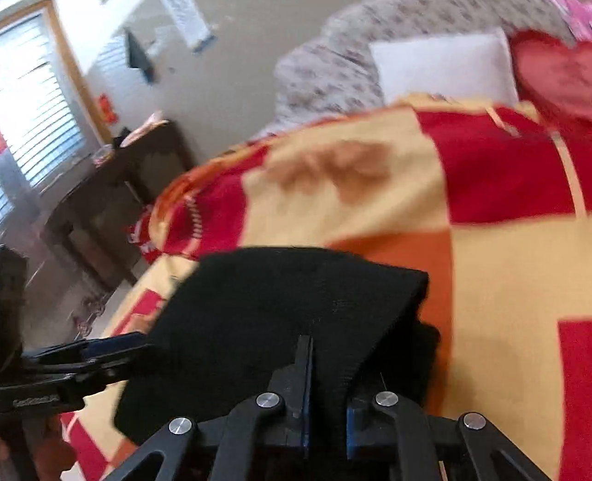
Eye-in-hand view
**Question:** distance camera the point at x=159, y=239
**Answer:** 0.638 m

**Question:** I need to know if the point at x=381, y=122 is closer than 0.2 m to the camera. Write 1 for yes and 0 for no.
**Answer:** 0

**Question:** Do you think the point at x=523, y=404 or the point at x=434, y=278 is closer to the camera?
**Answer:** The point at x=523, y=404

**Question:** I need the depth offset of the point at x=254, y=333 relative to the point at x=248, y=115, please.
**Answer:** -1.245 m

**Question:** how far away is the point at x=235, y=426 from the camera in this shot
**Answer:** 0.062 m

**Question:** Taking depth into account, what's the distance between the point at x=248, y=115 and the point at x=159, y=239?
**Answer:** 1.011 m

